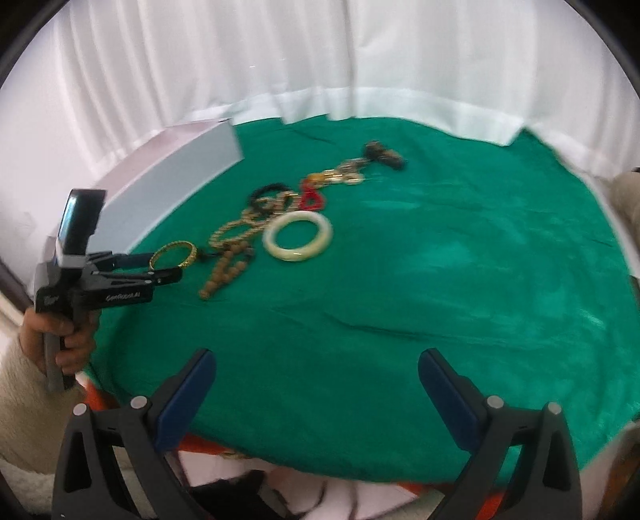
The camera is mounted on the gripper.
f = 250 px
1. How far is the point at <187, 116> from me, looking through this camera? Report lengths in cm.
58
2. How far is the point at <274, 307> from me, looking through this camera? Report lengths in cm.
23
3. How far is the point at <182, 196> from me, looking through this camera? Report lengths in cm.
38
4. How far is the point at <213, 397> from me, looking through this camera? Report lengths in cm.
18
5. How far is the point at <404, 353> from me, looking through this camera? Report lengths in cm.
18
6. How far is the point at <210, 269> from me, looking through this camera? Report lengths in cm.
27
